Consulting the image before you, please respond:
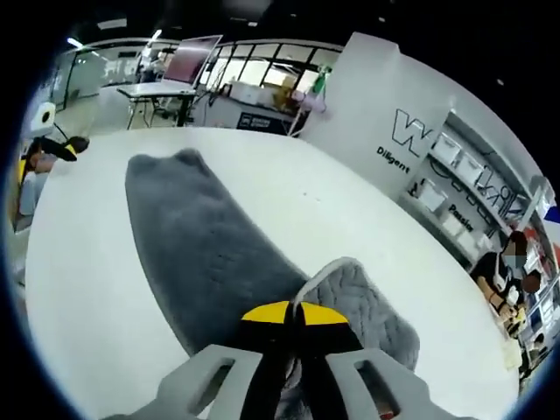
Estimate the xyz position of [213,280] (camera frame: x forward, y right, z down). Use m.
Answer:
(0.172, -0.079, 0.064)

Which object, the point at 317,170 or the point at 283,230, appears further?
the point at 317,170

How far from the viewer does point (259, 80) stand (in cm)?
343.3

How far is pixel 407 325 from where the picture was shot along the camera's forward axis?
0.701 ft

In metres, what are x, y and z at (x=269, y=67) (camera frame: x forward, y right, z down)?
(3.236, -0.494, -3.521)

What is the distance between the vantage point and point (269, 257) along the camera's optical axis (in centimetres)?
23.1

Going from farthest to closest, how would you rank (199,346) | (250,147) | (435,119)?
(435,119) > (250,147) > (199,346)

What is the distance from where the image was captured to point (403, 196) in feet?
5.407

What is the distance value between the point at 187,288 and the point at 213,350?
0.110m

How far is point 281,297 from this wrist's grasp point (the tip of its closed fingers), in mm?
75

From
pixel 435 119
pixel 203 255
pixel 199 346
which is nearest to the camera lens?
pixel 199 346

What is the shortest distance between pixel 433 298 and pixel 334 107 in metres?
2.612

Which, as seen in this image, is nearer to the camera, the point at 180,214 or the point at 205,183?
the point at 180,214

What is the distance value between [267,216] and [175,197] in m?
0.153

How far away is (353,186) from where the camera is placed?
67.1cm

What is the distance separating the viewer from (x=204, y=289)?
160 millimetres

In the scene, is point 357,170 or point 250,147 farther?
point 357,170

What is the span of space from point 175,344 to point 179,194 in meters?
0.203

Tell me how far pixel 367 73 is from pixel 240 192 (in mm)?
2702

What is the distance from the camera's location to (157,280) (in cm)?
14.2

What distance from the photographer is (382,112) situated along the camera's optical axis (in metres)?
1.958

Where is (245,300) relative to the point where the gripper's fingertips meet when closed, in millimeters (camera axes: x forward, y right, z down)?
(43, -57, 28)

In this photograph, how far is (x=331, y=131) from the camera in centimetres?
239.2

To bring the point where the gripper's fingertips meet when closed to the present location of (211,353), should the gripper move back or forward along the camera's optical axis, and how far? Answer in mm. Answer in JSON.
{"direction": "back", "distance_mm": 66}

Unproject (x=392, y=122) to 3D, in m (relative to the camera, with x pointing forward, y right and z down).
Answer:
(1.941, 1.356, -1.283)

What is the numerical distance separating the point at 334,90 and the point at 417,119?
1.220 m

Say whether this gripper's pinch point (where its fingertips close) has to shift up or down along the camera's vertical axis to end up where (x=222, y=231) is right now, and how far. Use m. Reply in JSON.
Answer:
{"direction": "up", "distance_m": 0.039}
